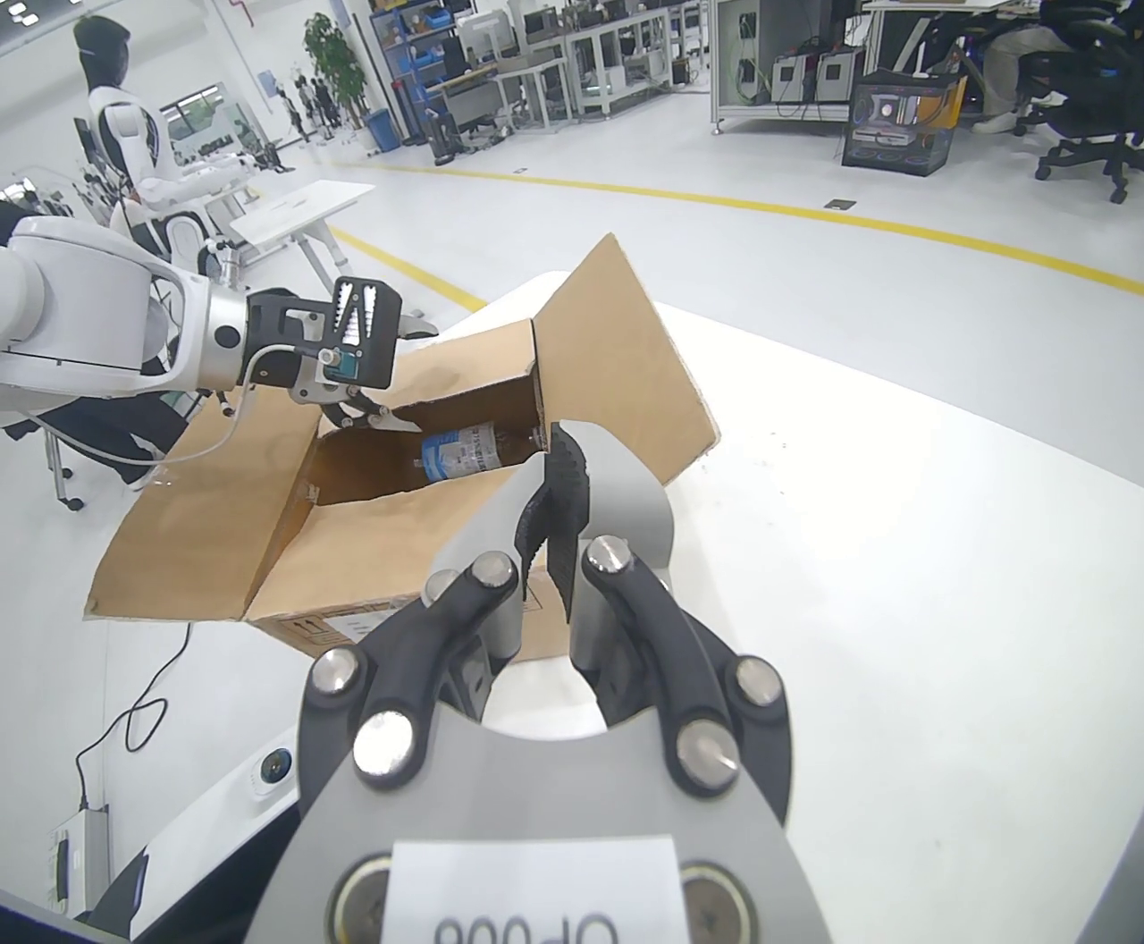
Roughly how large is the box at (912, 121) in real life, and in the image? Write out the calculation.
True size ≈ 52.1 cm
Opposite edges: (849, 113), (954, 127)
Size in pixels = √((954 - 849)² + (127 - 113)²) = 106 px
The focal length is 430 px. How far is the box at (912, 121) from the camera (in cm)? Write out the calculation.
Depth = focal length × true size / size in pixels = 430 × 52.1 / 106 = 211.3 cm
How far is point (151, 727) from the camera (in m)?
1.045
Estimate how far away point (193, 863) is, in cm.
55.0
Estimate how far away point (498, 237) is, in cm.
282.5
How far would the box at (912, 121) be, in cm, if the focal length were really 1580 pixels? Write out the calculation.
Depth = focal length × true size / size in pixels = 1580 × 52.1 / 106 = 776.6 cm
